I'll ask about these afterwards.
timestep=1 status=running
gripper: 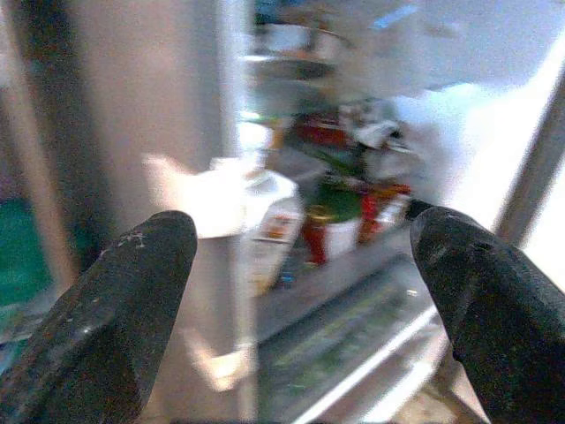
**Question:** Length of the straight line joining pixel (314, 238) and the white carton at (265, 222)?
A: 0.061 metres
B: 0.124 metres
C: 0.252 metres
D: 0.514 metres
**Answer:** B

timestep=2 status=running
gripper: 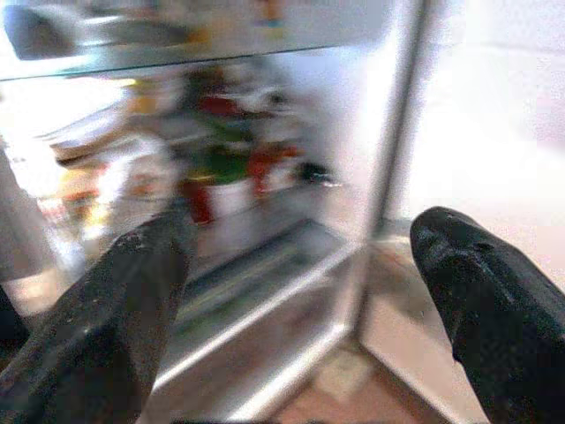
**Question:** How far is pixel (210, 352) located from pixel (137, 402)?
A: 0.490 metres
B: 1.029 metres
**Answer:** A

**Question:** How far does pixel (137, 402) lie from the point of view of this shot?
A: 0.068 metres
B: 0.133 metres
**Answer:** A

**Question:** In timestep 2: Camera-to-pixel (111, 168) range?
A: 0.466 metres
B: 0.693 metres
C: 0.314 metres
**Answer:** A

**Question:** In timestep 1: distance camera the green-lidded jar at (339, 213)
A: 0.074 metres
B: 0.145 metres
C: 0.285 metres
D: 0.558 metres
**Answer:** D

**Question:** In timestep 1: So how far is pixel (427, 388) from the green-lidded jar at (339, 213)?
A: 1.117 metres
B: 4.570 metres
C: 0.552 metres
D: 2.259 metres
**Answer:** C

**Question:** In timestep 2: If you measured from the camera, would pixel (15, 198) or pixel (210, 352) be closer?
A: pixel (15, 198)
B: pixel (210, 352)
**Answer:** A

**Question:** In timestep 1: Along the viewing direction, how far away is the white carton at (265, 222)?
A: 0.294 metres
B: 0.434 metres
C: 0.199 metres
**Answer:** B

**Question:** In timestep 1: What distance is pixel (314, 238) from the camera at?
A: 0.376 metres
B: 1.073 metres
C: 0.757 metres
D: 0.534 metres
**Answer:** D

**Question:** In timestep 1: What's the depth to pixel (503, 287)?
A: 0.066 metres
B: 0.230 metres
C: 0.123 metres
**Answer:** A

